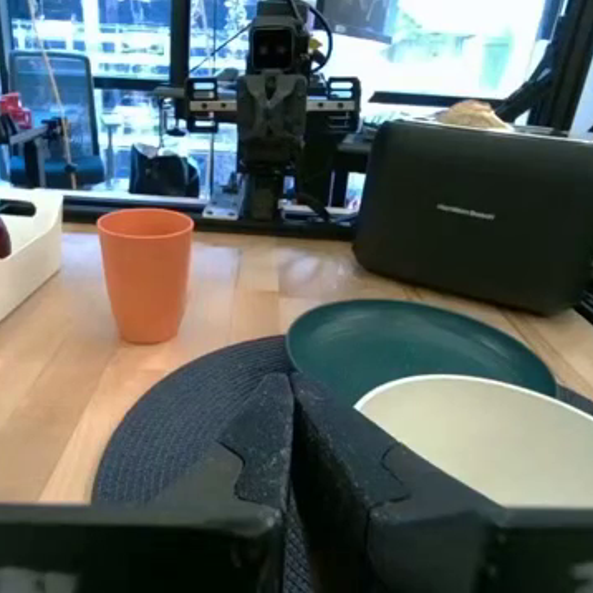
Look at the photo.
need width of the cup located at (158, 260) 6.8 centimeters
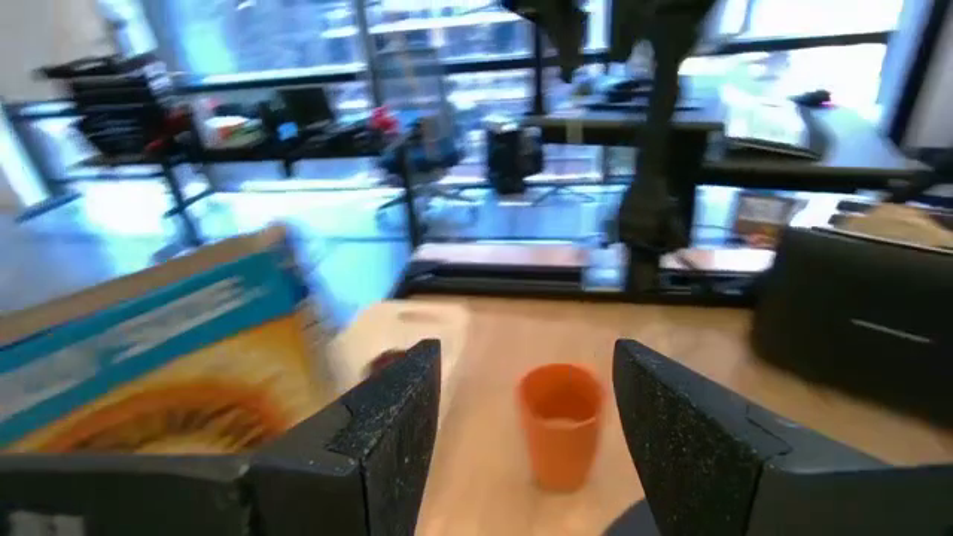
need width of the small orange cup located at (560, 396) 6.3 centimeters
